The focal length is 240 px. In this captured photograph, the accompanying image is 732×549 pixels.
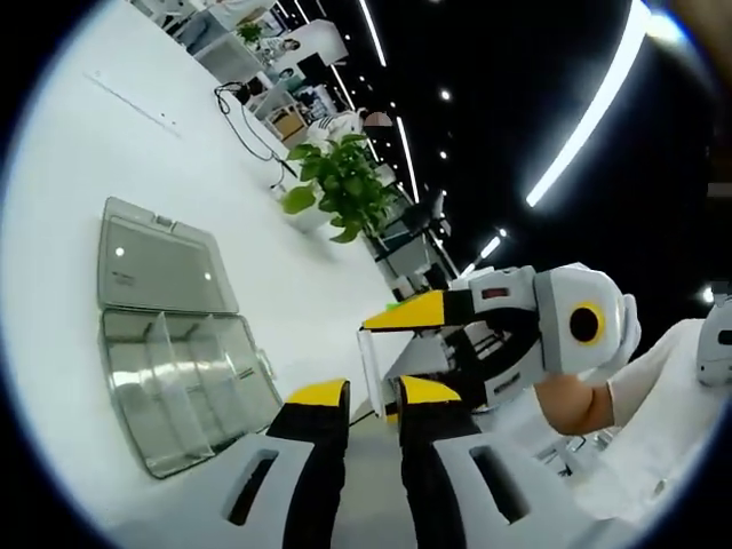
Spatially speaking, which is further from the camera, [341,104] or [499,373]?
[341,104]

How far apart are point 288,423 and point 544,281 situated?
172 mm

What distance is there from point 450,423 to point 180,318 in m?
0.22

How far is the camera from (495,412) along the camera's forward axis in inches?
79.48

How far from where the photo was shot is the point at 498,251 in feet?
14.62

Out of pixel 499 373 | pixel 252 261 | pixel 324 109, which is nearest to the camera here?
pixel 499 373

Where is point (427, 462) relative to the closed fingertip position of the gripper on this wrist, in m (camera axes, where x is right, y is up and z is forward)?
(0.013, 0.004, -0.063)

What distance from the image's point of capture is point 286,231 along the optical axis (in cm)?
59.3

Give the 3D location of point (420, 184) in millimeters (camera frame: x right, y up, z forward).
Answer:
(1207, 2164, 5503)

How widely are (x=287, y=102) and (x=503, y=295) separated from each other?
3.15 m

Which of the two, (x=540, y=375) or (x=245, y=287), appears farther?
(x=245, y=287)

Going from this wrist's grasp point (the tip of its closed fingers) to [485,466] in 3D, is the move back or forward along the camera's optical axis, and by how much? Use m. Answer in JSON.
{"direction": "back", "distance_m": 0.070}

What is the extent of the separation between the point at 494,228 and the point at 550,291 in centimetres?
478.2

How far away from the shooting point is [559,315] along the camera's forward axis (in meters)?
0.12

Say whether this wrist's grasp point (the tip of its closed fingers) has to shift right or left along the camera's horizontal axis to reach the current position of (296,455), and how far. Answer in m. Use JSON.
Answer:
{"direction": "left", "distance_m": 0.024}

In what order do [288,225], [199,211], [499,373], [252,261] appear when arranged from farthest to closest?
[288,225] > [252,261] > [199,211] > [499,373]

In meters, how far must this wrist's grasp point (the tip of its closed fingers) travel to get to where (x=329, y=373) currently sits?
0.34

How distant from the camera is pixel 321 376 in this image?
1.273 ft

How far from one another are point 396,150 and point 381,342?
5.61 m

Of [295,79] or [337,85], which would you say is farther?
[337,85]

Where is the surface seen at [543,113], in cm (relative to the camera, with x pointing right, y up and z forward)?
(202.1, 186.7, 178.8)

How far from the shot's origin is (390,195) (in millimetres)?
684

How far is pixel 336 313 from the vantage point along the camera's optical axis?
0.62 metres

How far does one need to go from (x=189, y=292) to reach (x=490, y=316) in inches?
10.54

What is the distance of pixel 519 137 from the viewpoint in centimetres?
241.3

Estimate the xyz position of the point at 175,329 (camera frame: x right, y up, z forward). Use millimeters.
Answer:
(-181, -52, 166)

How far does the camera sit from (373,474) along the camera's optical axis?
0.23 m
